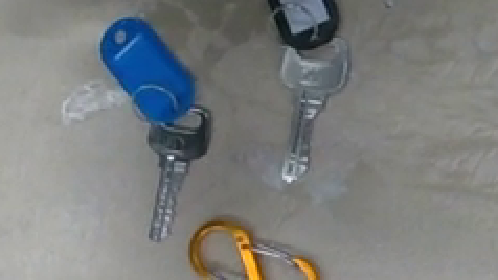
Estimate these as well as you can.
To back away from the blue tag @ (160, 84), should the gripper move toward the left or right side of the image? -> right
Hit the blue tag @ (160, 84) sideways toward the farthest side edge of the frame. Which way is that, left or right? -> right
